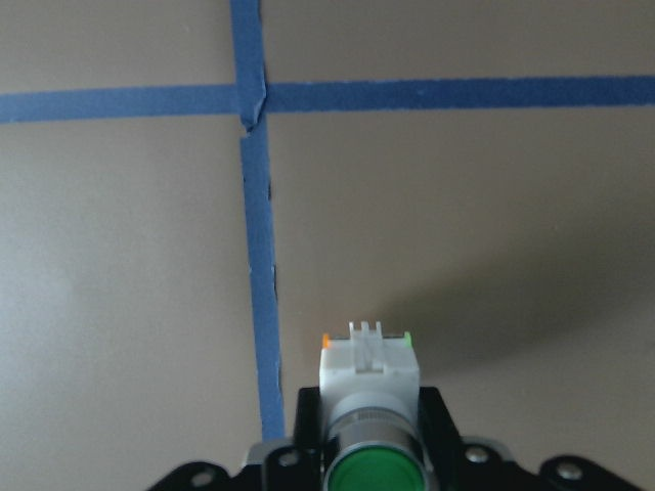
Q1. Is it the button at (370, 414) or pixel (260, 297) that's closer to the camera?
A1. The button at (370, 414), by the look of it.

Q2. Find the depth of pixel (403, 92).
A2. It's 16.2 cm away.

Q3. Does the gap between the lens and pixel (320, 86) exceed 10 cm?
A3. yep

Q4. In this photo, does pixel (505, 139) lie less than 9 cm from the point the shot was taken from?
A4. nope

